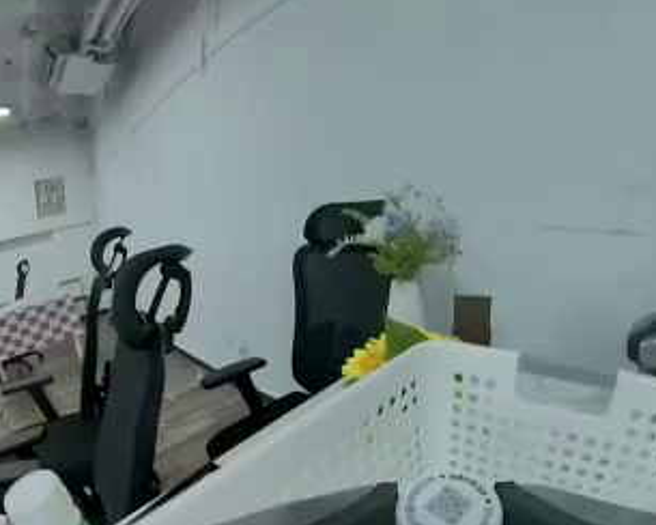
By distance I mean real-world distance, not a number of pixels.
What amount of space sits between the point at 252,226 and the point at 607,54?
168.8 centimetres

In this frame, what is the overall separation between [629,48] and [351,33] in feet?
3.207

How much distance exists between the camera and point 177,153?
2521mm

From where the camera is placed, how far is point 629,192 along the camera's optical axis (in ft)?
1.964

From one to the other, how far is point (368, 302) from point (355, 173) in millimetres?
508

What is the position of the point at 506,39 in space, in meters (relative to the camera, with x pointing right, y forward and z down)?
(0.461, 0.799, -0.689)

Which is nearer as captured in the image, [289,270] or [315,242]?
[315,242]

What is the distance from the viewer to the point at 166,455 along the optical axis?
177.3 cm

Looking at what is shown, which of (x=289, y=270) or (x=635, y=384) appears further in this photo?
(x=289, y=270)

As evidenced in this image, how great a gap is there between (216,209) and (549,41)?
6.312 feet

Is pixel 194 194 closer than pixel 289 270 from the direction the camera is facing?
No

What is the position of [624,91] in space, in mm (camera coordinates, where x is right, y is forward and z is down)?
(698, 580, -494)

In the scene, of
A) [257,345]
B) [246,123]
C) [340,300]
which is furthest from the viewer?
[257,345]

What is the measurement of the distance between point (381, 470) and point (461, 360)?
0.114 m

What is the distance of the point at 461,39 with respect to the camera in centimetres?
90.1

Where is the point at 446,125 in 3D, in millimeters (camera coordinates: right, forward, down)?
(346, 974, -447)

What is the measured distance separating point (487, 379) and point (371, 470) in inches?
4.77

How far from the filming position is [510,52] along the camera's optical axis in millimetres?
794

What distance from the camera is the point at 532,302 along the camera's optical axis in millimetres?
820

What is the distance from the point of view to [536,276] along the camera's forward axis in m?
0.805

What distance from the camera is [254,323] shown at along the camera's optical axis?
1.990 m

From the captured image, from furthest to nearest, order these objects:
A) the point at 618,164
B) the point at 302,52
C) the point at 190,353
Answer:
the point at 190,353 → the point at 302,52 → the point at 618,164

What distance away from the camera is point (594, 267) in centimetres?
67.7
